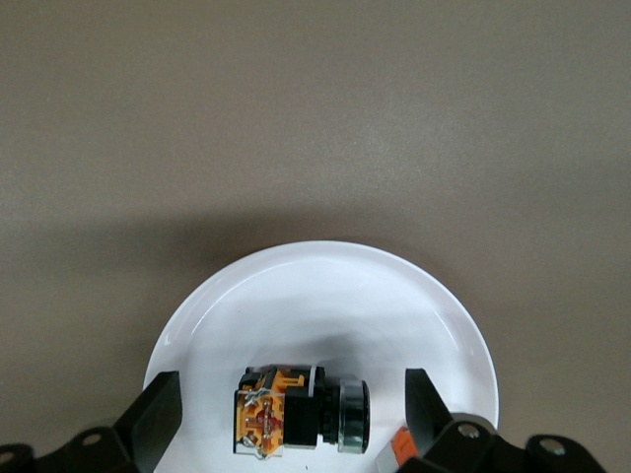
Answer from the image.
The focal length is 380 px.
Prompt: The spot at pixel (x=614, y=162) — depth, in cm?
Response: I'd estimate 20.5 centimeters.

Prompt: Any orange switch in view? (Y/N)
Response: Y

